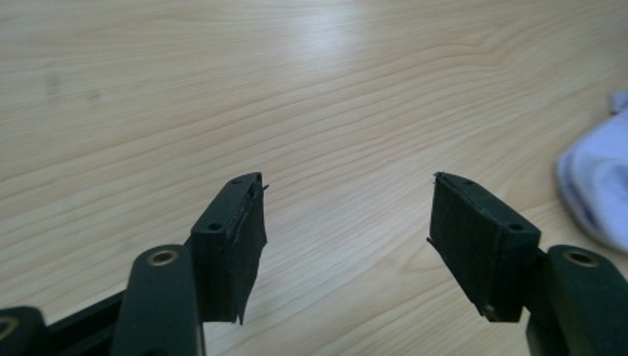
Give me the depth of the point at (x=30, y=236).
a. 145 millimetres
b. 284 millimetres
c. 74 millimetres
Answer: a
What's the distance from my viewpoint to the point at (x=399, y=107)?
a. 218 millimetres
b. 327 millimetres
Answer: a
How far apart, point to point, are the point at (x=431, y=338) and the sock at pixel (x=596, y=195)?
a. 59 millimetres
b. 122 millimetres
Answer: b
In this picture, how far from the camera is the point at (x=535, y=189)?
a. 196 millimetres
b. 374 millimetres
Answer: a
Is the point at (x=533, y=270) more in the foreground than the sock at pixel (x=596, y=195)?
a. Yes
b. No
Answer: a
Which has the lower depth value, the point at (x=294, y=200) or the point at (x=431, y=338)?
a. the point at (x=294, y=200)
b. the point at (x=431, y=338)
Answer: b
